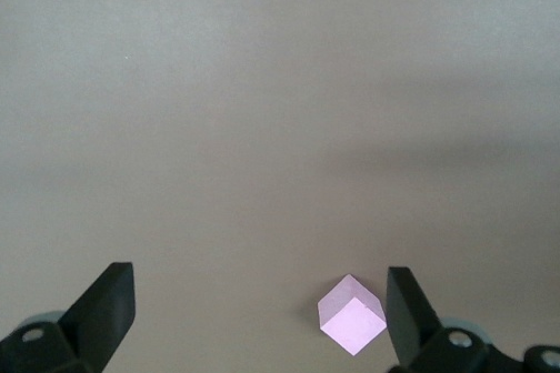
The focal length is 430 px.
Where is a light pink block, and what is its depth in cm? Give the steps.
Position in the image: (352, 319)
Edge pixels: (328, 293), (373, 337)
Size in pixels = sqrt((373 - 328)^2 + (337 - 293)^2) = 63 px
Actual size ≈ 7.9 cm
Depth = focal length * actual size / size in pixels = 430 * 7.9 / 63 = 53.9 cm
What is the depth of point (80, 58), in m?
0.555
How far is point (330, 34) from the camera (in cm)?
54.5
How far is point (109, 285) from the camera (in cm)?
13.1
